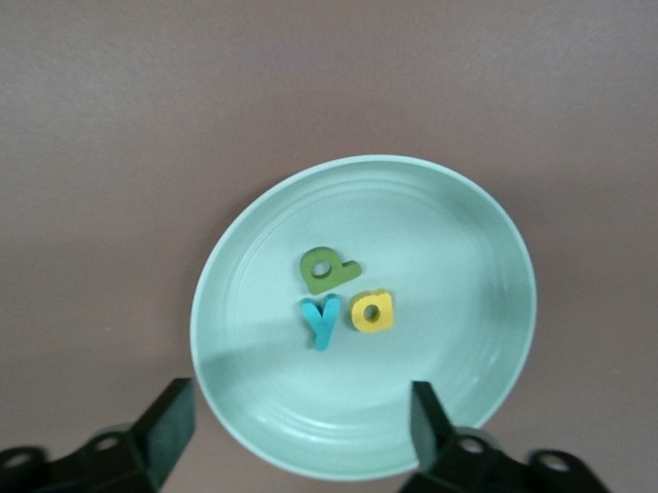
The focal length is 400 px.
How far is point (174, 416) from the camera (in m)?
0.132
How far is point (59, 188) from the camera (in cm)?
20.9
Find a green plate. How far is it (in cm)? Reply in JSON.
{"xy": [430, 238], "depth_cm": 23.8}
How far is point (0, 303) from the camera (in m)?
0.219
